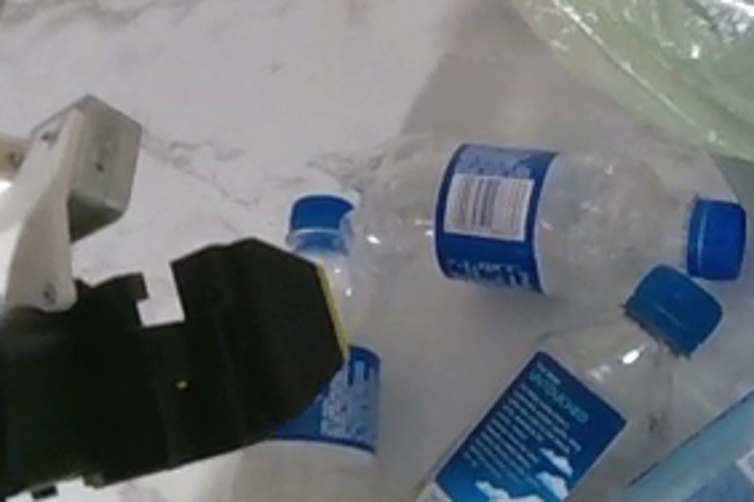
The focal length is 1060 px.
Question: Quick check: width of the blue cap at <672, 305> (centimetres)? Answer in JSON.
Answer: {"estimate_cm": 3.0}

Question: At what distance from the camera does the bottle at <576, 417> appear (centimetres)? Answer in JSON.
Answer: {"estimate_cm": 36.0}

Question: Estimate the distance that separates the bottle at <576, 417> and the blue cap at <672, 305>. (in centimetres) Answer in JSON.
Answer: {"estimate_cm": 5.6}

